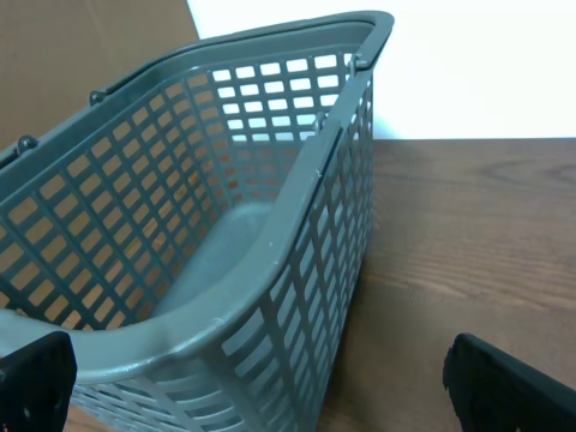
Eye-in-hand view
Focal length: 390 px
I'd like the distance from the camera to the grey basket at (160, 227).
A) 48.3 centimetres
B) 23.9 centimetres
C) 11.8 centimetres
A) 48.3 centimetres
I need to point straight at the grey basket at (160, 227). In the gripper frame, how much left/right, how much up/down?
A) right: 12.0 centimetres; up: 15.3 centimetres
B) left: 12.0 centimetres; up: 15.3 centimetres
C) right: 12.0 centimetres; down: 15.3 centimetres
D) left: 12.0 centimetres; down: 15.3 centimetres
D) left: 12.0 centimetres; down: 15.3 centimetres
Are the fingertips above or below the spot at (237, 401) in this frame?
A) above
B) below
A) above
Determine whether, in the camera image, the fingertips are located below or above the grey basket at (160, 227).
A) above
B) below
B) below
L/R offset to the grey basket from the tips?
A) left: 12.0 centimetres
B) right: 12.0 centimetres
A) left: 12.0 centimetres
